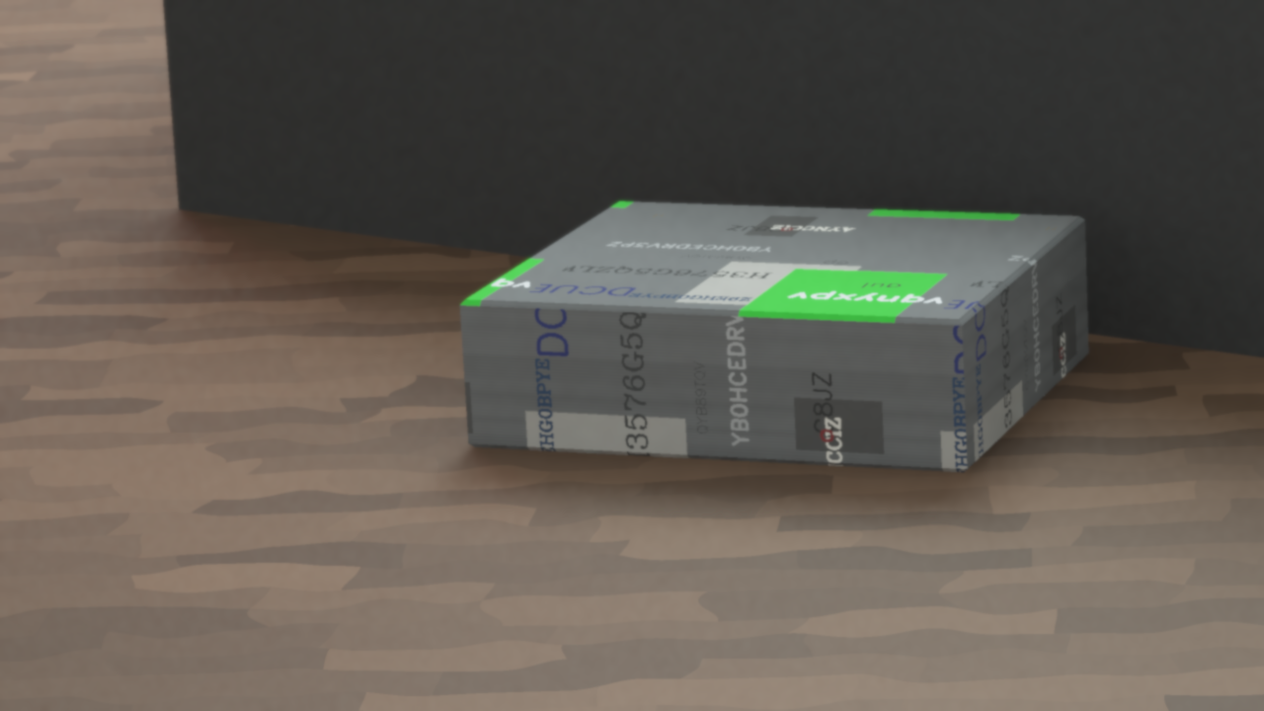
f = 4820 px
The box at pixel (x=778, y=335) — depth? Use a full sentence.

The box at pixel (x=778, y=335) appears at a camera distance of 765 millimetres.

From where this photo was taken, how far away is the spot at (x=946, y=410)? Use a full sentence.

Seen from the camera, the spot at (x=946, y=410) lies at a depth of 758 millimetres.

distance camera the spot at (x=337, y=23)
Use a full sentence.

The spot at (x=337, y=23) is at a depth of 937 millimetres.

Report the point-to-point distance between the box at pixel (x=778, y=335) and the spot at (x=901, y=31). Use a full sentence.

A string stretched from the box at pixel (x=778, y=335) to the spot at (x=901, y=31) would measure 105 millimetres.

Range to the spot at (x=447, y=135)? Use a full sentence.

The camera is separated from the spot at (x=447, y=135) by 925 millimetres.

How far from the camera would you say the spot at (x=212, y=7) is? Use a full sentence.

In this image, the depth of the spot at (x=212, y=7) is roughly 957 millimetres.

